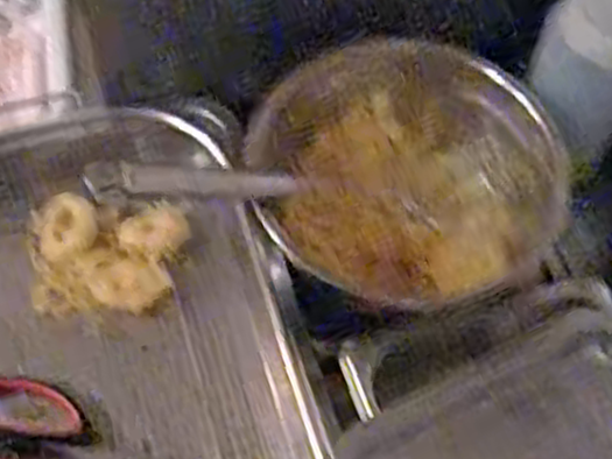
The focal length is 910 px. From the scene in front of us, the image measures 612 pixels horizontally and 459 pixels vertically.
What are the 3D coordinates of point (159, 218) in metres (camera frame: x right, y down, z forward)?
(-0.103, -0.008, 0.636)

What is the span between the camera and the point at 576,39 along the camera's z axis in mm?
579

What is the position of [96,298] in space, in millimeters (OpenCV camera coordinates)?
(-145, 48, 623)

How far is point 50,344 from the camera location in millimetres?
615

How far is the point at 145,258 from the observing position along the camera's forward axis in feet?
2.059

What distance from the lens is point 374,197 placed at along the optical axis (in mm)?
624

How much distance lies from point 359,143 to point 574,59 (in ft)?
0.519

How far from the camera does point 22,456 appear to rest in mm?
570

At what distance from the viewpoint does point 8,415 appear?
1.915 ft

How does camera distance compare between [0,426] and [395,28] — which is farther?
[395,28]

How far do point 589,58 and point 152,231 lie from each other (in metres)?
0.307

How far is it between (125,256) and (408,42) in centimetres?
24.9

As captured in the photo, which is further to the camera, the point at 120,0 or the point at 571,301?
the point at 120,0

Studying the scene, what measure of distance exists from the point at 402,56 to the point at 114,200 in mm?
228

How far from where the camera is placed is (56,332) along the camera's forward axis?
2.027 feet

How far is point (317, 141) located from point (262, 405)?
0.188 meters

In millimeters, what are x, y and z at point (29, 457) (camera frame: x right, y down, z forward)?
(-175, 144, 571)

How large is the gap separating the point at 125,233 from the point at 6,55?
0.729 feet

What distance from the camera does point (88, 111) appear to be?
635mm

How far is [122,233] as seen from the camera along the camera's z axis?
0.634 metres
